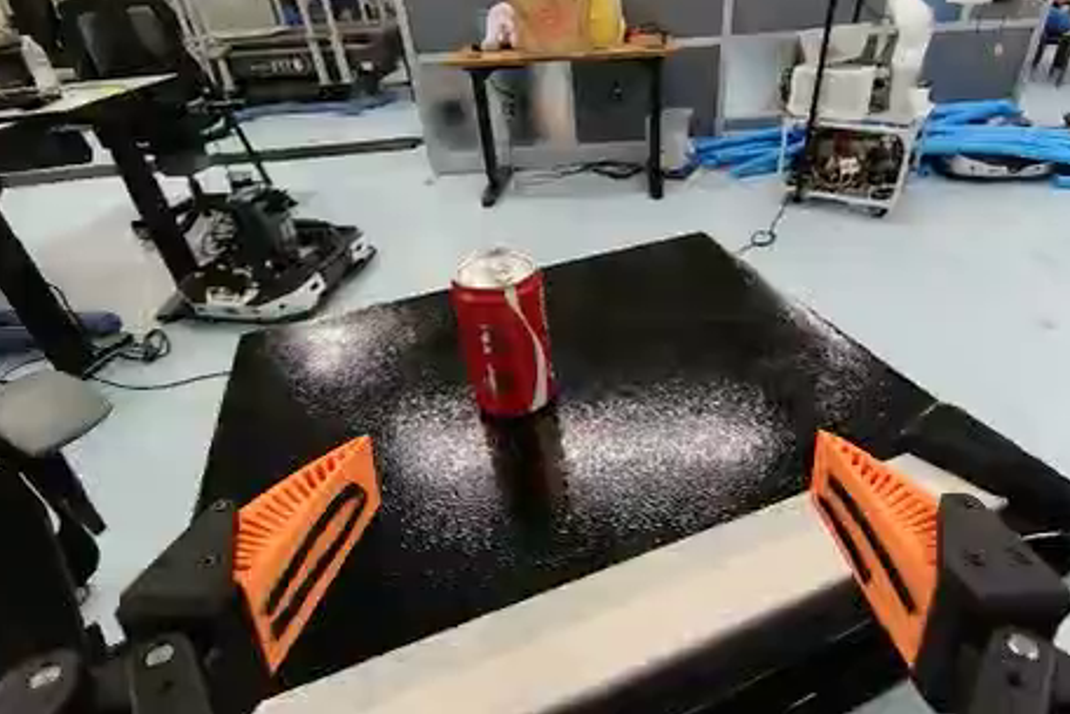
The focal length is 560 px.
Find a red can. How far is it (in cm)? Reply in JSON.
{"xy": [500, 283], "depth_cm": 33.4}
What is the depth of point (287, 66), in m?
5.110
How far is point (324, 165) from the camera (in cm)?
379.9
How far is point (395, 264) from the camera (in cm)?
242.7
